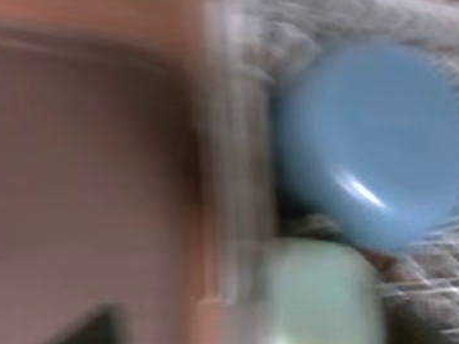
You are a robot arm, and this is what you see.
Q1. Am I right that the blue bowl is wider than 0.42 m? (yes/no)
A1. No

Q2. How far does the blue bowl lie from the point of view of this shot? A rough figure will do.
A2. 0.33 m

